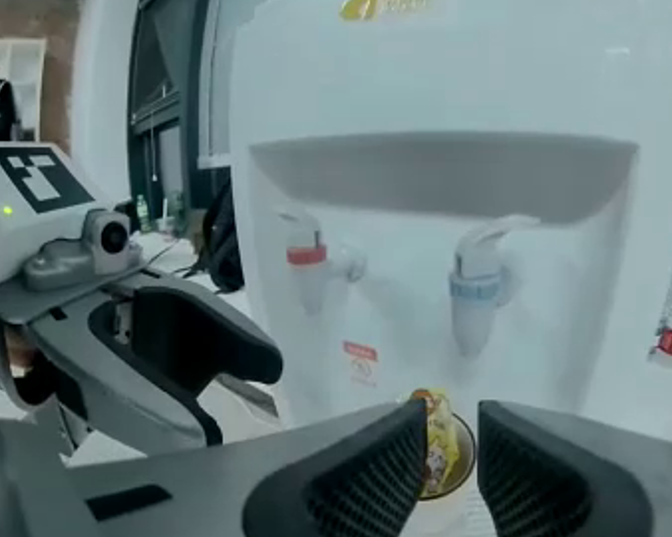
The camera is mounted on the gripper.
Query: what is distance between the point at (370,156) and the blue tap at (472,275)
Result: around 4.6 inches
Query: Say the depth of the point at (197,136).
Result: around 57.5 inches
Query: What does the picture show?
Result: A gripper is in front of a white water dispenser with a red-banded tap and a blue-banded tap, with a patterned yellow item between its jaws and another gripper device on the left.
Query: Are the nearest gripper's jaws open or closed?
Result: Slightly open
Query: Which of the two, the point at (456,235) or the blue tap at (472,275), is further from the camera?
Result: the point at (456,235)
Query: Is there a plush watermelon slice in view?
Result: No, there is no plush watermelon slice in view.
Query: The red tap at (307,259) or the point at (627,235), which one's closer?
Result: the point at (627,235)
